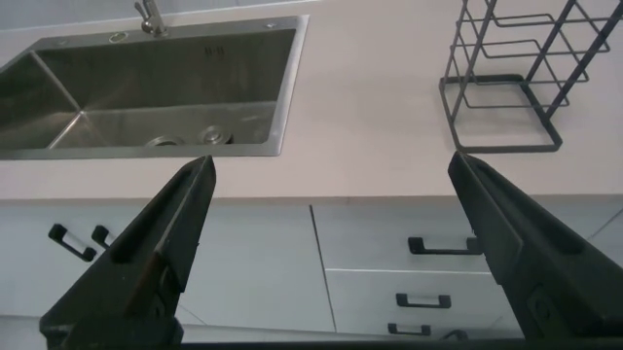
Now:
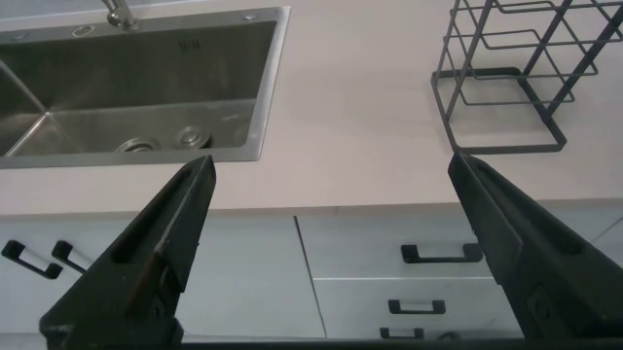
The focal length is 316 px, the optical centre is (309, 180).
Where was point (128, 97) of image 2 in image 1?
[155, 98]
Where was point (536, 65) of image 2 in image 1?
[537, 72]
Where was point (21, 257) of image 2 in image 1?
[64, 239]
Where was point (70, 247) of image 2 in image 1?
[106, 232]
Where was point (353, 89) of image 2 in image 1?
[366, 93]
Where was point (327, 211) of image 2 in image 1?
[340, 200]
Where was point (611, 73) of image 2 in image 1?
[611, 78]
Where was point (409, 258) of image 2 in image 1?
[415, 249]
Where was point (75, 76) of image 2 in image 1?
[108, 78]
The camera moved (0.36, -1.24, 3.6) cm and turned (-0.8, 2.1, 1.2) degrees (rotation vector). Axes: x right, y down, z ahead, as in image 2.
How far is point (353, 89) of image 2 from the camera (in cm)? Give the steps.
Match in image 1: (366, 93)
Lens distortion: small
Without the rotation = (366, 93) rotated by (0.8, -2.1, -1.2) degrees = (352, 88)
Shift in x = 352 - 353 = -1 px, too small to triangulate
Estimated depth ≈ 39.0 cm
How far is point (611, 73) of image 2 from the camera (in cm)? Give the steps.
Match in image 1: (611, 78)
Lens distortion: too large to triangulate
Estimated depth ≈ 37.6 cm
